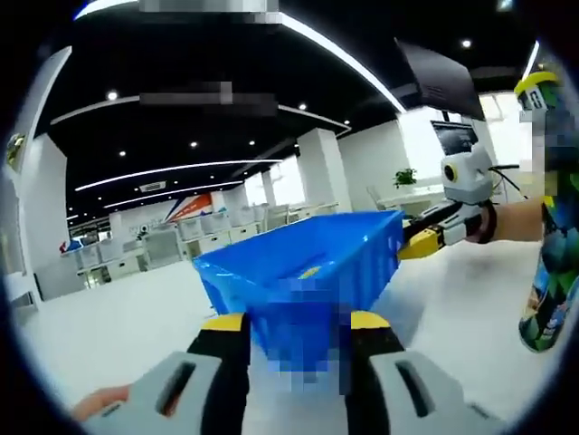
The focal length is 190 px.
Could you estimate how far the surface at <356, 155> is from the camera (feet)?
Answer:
16
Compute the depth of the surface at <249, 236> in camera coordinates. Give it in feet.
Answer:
8
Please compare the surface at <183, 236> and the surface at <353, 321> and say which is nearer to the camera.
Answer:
surface at <353, 321>
